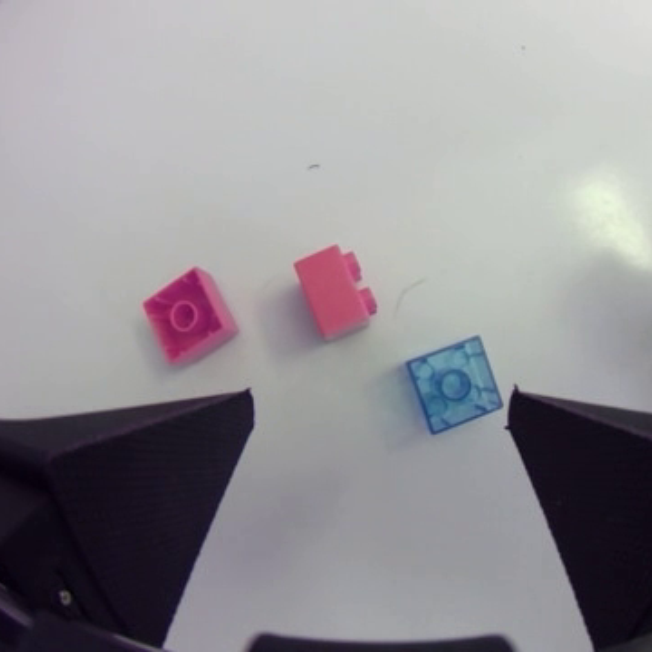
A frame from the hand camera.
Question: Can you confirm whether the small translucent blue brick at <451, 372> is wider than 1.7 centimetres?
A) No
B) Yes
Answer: B

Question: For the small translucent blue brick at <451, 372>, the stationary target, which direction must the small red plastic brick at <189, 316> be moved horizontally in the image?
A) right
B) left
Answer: A

